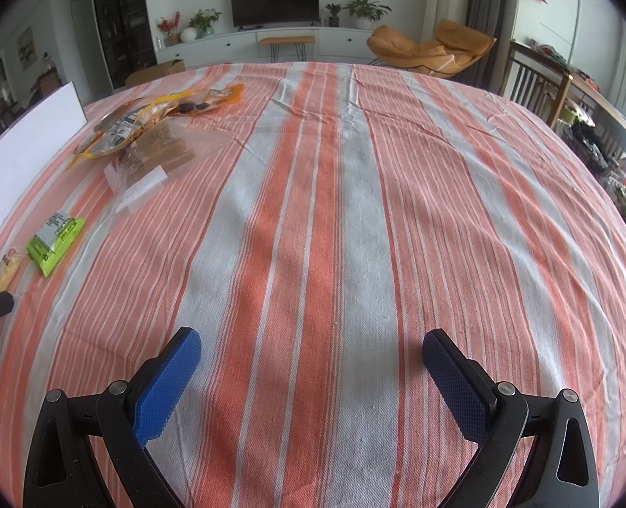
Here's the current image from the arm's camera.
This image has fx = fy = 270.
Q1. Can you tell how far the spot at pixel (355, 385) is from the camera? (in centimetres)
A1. approximately 10 centimetres

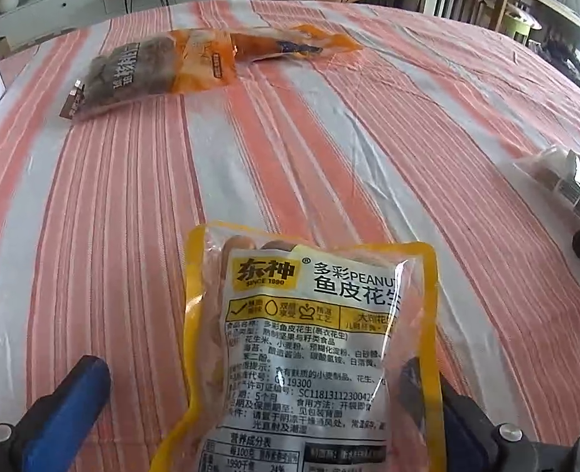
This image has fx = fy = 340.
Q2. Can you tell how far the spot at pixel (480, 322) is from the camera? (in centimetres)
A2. approximately 13 centimetres

